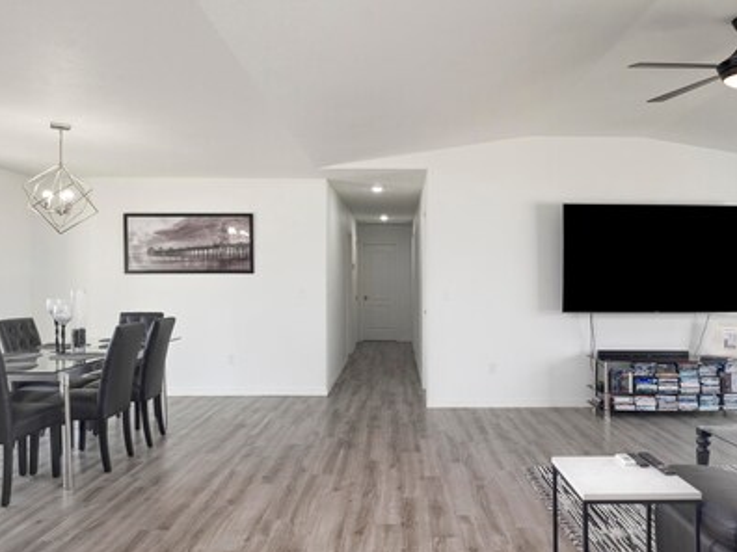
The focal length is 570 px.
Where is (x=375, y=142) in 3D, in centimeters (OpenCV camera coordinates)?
(7, -118, 502)

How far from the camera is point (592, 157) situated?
559 centimetres

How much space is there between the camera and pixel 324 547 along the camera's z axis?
9.19 ft

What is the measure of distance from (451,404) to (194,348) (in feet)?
9.74

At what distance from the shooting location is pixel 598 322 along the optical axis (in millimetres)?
5587

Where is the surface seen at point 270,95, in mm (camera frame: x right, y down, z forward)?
(-596, -1124, 3593)

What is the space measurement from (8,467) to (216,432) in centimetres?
175

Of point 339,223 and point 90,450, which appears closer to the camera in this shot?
point 90,450

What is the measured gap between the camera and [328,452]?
433 centimetres

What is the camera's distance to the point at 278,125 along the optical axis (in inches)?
168

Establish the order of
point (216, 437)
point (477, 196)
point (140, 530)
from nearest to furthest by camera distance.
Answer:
point (140, 530)
point (216, 437)
point (477, 196)

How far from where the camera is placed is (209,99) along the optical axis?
368cm

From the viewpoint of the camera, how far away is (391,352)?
10.0 meters

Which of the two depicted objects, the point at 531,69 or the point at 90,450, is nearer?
the point at 531,69

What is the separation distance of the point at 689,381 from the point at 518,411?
1.62m

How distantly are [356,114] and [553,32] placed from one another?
160 cm

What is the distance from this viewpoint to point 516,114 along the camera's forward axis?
464 cm

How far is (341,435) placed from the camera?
4790 mm

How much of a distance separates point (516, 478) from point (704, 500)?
1.91 metres

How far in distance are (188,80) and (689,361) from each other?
4.90m

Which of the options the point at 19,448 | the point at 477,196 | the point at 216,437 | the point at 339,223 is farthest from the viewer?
the point at 339,223

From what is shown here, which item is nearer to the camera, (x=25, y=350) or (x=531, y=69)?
(x=531, y=69)

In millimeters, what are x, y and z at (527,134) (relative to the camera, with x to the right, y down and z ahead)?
(1590, -1404, 5529)
